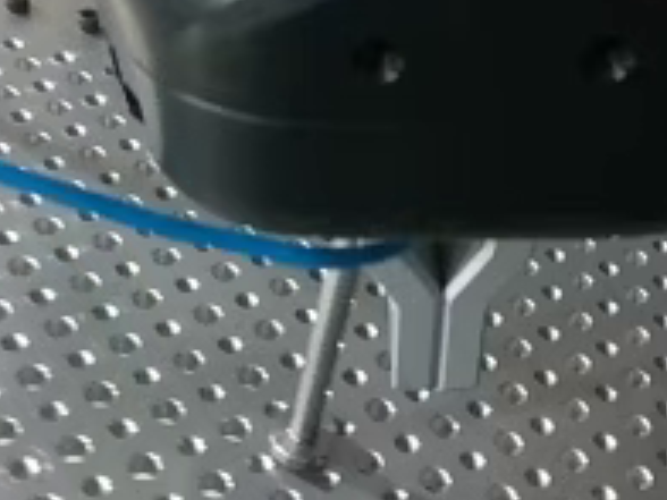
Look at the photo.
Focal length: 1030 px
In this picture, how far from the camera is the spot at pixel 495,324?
That's 0.345 meters.
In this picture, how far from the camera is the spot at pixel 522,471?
That's 0.299 meters.
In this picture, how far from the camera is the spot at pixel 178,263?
That's 0.338 meters.
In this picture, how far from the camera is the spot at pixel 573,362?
That's 0.337 meters.
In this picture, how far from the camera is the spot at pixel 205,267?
That's 0.339 meters.
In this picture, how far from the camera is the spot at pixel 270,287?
That's 0.337 meters.
